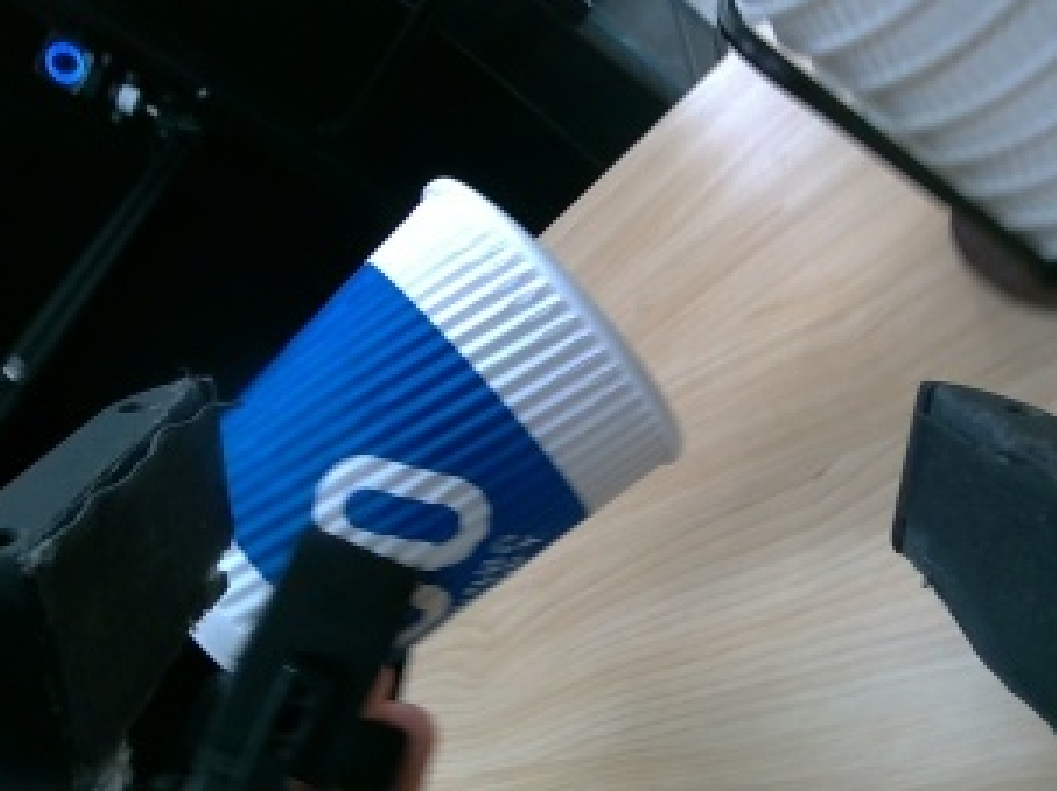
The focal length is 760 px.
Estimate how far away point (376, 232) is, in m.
1.467
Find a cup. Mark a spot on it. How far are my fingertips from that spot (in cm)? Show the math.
Where the fingertips would meet: at (558, 414), depth ~ 11.2 cm
Cup: at (453, 418), depth ~ 13.3 cm
Forward = object depth - fingertip depth = 13.3 - 11.2 = 2.1 cm
Right of the fingertips ~ -1.7 cm
Down from the fingertips ~ 0.2 cm
Total distance = sqrt(forward**2 + right**2 + down**2) = sqrt(2.1**2 + (-1.7)**2 + 0.2**2) = 2.7 cm
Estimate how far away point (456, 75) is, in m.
1.325
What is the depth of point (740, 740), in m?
0.248
